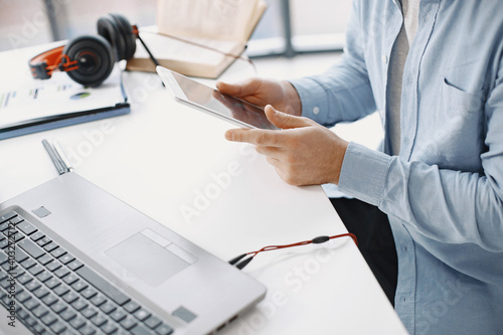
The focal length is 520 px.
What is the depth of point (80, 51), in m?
1.237
